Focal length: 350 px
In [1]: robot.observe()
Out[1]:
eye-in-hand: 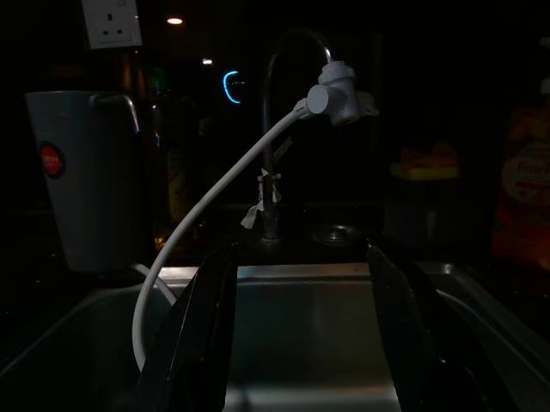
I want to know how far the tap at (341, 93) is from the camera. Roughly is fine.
0.35 metres
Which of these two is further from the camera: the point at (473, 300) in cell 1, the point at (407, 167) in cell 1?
The point at (407, 167) in cell 1
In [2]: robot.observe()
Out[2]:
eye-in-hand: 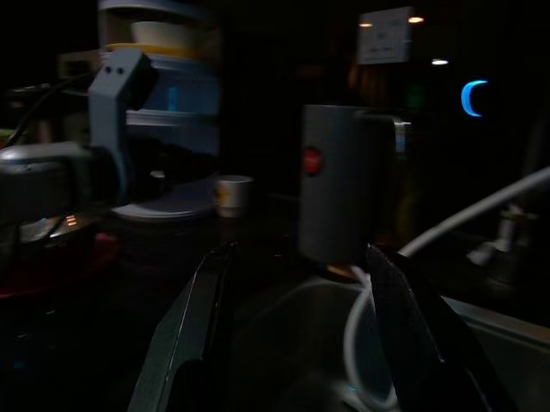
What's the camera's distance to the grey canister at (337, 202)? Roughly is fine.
0.51 metres
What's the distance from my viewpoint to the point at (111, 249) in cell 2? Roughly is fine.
0.50 metres
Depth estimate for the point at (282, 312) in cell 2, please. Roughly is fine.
0.49 metres
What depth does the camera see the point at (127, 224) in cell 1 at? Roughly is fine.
0.48 metres
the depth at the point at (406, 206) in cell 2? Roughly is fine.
0.52 metres
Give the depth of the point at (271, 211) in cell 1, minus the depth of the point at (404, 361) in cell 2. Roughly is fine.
0.42 metres
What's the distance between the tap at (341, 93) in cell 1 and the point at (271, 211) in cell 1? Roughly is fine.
0.21 metres
